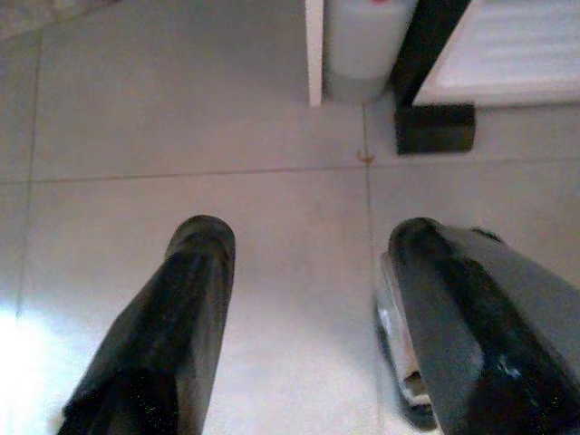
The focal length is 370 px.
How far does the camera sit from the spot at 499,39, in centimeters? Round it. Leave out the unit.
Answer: 50
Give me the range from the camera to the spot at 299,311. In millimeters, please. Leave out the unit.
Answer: 553
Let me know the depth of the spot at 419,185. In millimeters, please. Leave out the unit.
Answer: 568
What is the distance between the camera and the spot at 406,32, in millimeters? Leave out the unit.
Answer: 430
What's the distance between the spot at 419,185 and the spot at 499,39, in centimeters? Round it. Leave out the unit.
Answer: 22
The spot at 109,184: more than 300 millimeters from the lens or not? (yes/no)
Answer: Yes.
